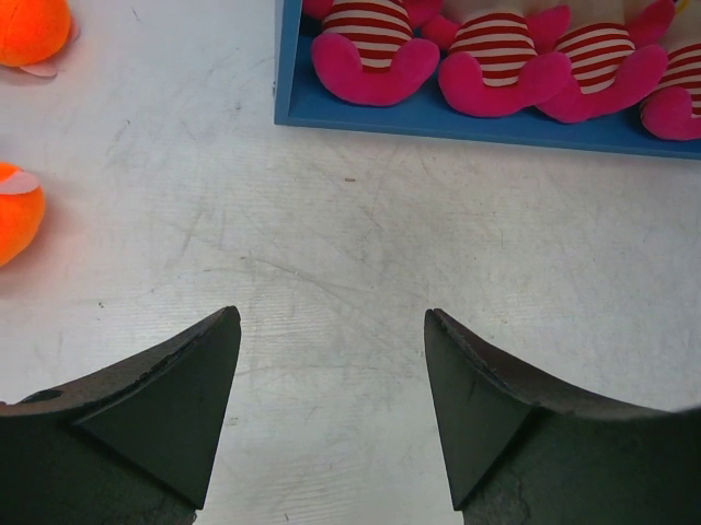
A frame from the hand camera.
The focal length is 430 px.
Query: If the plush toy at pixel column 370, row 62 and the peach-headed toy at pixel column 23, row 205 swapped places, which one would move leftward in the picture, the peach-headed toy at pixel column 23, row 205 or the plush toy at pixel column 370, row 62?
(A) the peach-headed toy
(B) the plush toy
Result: B
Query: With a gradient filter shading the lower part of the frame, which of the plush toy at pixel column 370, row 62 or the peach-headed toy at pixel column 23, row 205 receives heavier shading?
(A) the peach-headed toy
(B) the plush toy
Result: A
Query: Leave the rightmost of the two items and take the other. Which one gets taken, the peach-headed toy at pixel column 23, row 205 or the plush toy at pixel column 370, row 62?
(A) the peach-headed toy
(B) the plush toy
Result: A
